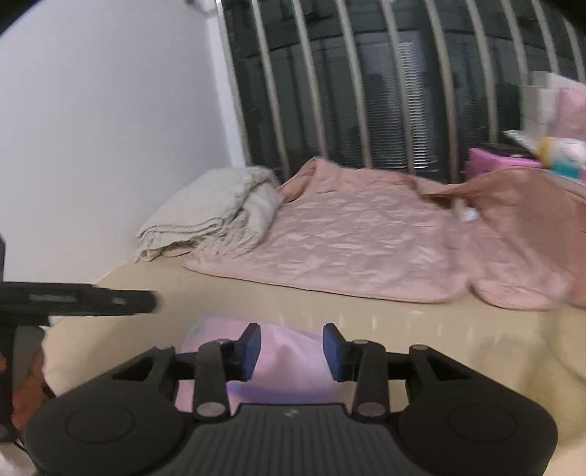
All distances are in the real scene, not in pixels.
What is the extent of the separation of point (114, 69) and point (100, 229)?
0.436m

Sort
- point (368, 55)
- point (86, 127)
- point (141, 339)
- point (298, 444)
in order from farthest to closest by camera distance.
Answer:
1. point (368, 55)
2. point (86, 127)
3. point (141, 339)
4. point (298, 444)

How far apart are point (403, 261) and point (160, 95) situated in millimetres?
797

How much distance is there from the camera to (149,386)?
6.1 cm

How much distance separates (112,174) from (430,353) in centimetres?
72.2

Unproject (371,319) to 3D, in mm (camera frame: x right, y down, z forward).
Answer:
(87, 60, 292)

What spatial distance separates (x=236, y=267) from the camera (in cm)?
44.4

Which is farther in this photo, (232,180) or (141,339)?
(232,180)

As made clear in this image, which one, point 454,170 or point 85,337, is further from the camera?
point 454,170

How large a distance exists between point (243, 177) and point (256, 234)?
182mm

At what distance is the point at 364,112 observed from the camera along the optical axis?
26.33 inches

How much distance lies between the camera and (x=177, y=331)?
1.069 ft

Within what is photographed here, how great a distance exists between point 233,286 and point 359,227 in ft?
0.862

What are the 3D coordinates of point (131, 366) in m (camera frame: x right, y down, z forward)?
(-0.051, 0.032, 0.070)

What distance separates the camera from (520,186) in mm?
343

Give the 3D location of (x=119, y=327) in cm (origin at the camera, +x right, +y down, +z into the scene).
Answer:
(-26.9, 9.5, 35.2)

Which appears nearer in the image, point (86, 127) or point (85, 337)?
point (85, 337)

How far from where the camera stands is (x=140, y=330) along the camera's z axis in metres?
0.338

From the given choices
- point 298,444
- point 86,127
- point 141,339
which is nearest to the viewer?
point 298,444

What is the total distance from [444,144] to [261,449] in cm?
88.7

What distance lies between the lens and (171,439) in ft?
0.144

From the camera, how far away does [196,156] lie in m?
0.819

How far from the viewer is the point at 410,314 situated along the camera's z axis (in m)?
0.286
